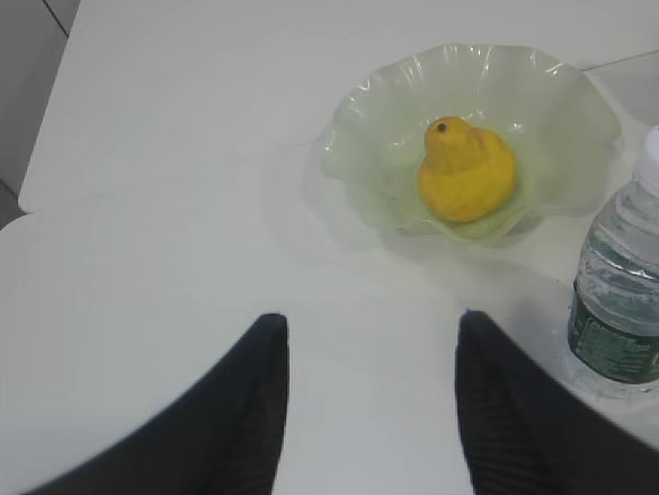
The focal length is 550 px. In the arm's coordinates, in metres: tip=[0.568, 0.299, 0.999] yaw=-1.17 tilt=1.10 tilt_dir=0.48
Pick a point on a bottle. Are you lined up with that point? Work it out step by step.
Bottle: at (649, 268)
Going straight down, the gripper lands: below the picture
Gap right in the picture ≈ 0.110 m
Gap up in the picture ≈ 0.089 m
Picture right, in the arm's axes = (cos(yaw), sin(yaw)) = (cos(-1.17), sin(-1.17)) = (0.390, -0.921)
Picture up, in the arm's axes = (-sin(yaw), cos(yaw)) = (0.921, 0.390)
Move = gap right · picture right + gap up · picture up = 0.110 · (0.390, -0.921) + 0.089 · (0.921, 0.390) = (0.125, -0.067) m
New position = tip + move = (0.568, 0.299) + (0.125, -0.067) = (0.693, 0.232) m
Distance to move = √(0.125² + (-0.067)²) = 0.142 m
Lined up (within 0.02 m)? 0.142 ≥ 0.02, so no
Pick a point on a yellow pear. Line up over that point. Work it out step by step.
Yellow pear: at (466, 174)
Going straight down, the gripper lands: below the picture
Gap right in the picture ≈ 0.046 m
Gap up in the picture ≈ 0.222 m
Picture right, in the arm's axes = (cos(yaw), sin(yaw)) = (cos(-1.17), sin(-1.17)) = (0.390, -0.921)
Picture up, in the arm's axes = (-sin(yaw), cos(yaw)) = (0.921, 0.390)
Move = gap right · picture right + gap up · picture up = 0.046 · (0.390, -0.921) + 0.222 · (0.921, 0.390) = (0.222, 0.044) m
New position = tip + move = (0.568, 0.299) + (0.222, 0.044) = (0.790, 0.343) m
Distance to move = √(0.222² + 0.044²) = 0.226 m
Lined up before moving (within 0.02 m)? 0.226 ≥ 0.02, so no
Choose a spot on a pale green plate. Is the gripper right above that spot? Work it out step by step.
Pale green plate: at (516, 91)
Going straight down, the gripper lands: below the picture
Gap right in the picture ≈ 0.101 m
Gap up in the picture ≈ 0.339 m
Picture right, in the arm's axes = (cos(yaw), sin(yaw)) = (cos(-1.17), sin(-1.17)) = (0.390, -0.921)
Picture up, in the arm's axes = (-sin(yaw), cos(yaw)) = (0.921, 0.390)
Move = gap right · picture right + gap up · picture up = 0.101 · (0.390, -0.921) + 0.339 · (0.921, 0.390) = (0.352, 0.039) m
New position = tip + move = (0.568, 0.299) + (0.352, 0.039) = (0.920, 0.338) m
Distance to move = √(0.352² + 0.039²) = 0.354 m
Lined up (within 0.02 m)? 0.354 ≥ 0.02, so no
